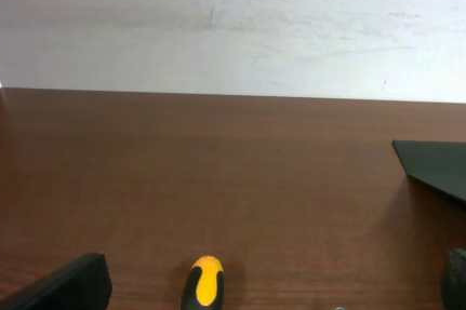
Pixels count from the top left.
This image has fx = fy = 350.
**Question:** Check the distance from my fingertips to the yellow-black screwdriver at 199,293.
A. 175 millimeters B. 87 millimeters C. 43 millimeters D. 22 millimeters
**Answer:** A. 175 millimeters

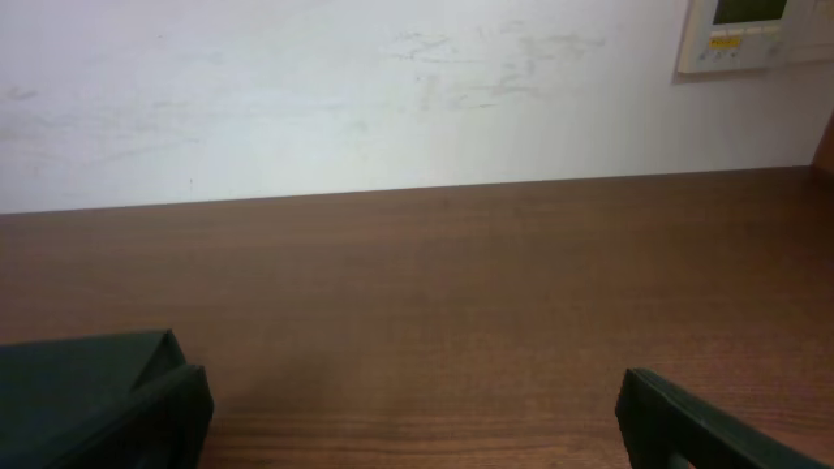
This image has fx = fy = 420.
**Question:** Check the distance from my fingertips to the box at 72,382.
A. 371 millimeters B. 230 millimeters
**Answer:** B. 230 millimeters

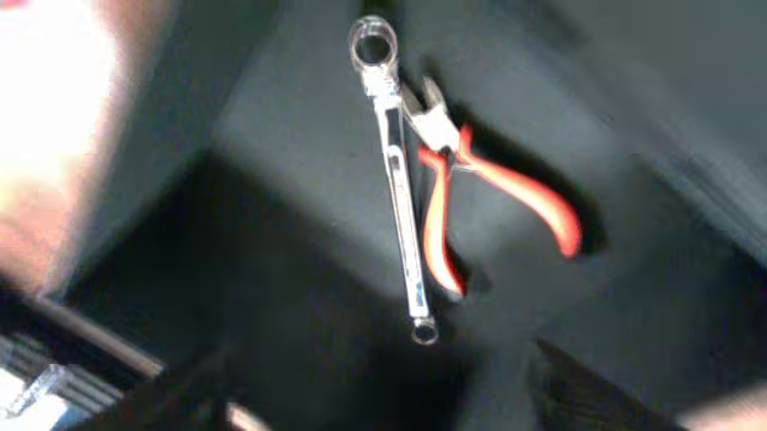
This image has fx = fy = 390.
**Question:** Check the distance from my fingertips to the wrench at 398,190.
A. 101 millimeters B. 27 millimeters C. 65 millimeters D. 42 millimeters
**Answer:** A. 101 millimeters

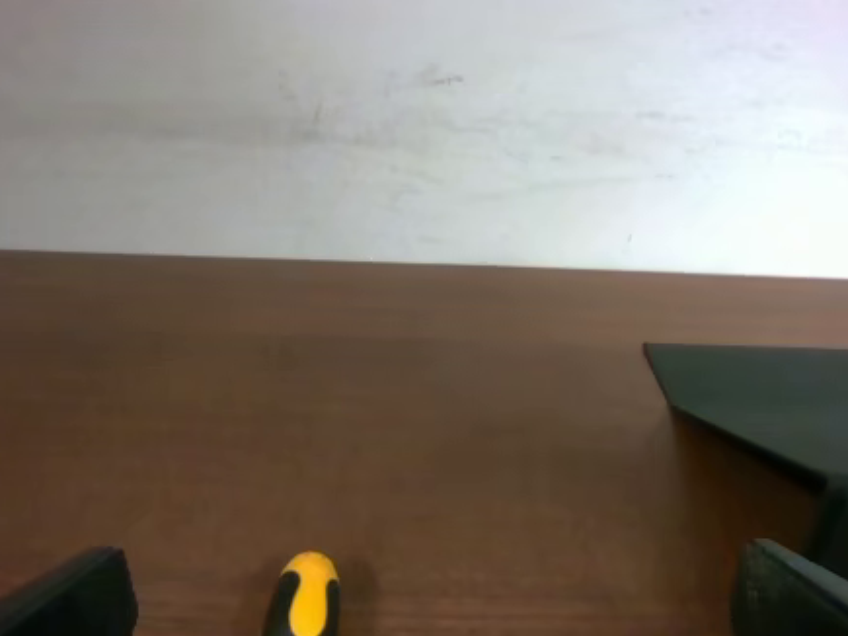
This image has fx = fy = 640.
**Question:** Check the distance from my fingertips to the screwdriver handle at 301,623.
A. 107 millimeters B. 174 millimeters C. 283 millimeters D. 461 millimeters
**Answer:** B. 174 millimeters

